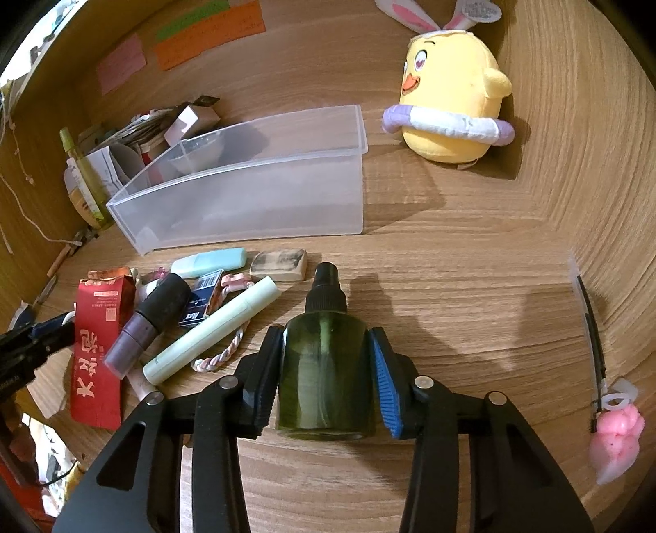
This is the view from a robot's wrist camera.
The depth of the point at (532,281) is 14 cm.
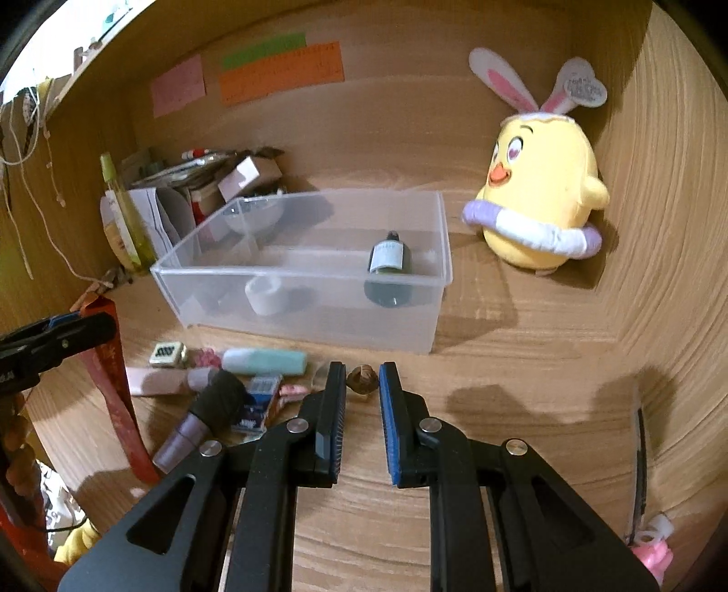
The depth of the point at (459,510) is 4 cm.
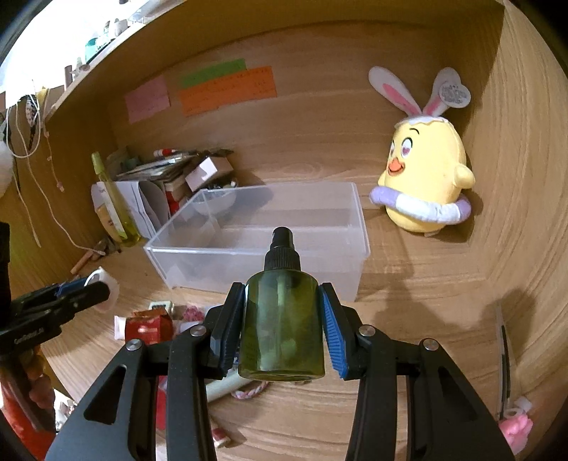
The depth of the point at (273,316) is 9 cm.
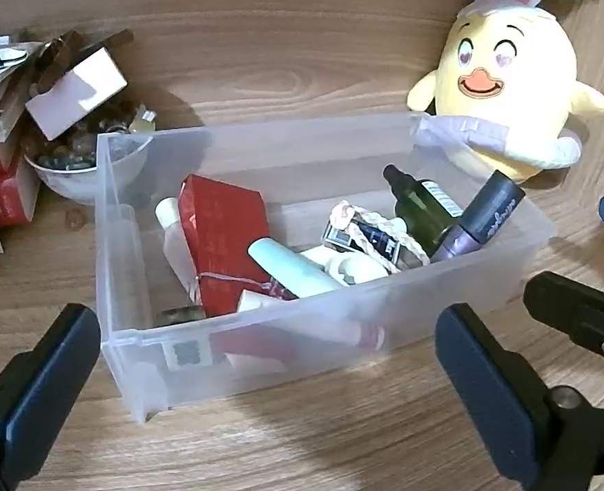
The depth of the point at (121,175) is 27 cm.
